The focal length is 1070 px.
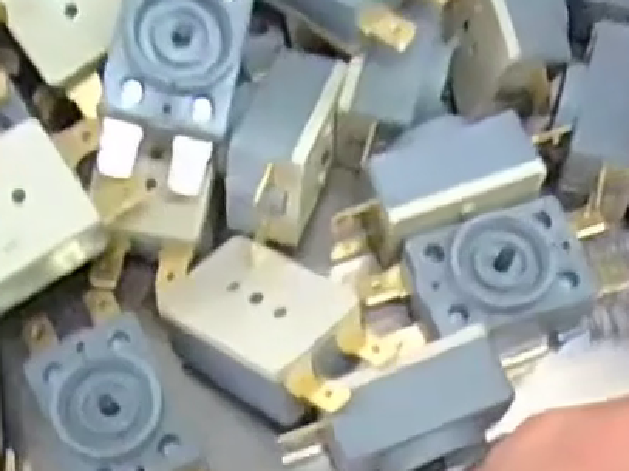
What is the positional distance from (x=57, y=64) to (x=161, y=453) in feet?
0.288

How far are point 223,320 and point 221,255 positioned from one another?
20 mm

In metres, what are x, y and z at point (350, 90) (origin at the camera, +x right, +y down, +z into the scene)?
(0.008, -0.033, 0.244)

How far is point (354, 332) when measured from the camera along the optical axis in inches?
8.59

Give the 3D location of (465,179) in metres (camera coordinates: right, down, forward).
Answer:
(0.033, -0.012, 0.233)

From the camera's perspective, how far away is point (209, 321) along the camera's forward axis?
0.722 ft

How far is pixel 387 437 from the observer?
20.9 centimetres

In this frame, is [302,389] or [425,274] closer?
[302,389]

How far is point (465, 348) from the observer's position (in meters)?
0.214

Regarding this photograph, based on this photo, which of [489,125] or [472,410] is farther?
[489,125]

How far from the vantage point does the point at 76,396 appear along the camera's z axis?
8.56 inches

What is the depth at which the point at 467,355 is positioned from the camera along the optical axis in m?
0.214

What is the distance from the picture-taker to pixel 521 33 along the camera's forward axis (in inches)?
9.70

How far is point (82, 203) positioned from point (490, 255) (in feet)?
0.284

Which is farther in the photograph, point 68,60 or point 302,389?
point 68,60

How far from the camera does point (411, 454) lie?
0.696 feet

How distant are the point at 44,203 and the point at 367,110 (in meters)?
0.074

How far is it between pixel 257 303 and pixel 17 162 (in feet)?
0.183

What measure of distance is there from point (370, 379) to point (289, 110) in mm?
61

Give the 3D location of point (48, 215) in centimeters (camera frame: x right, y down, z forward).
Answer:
(-5.3, -0.4, 21.4)

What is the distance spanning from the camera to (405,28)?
0.768 feet
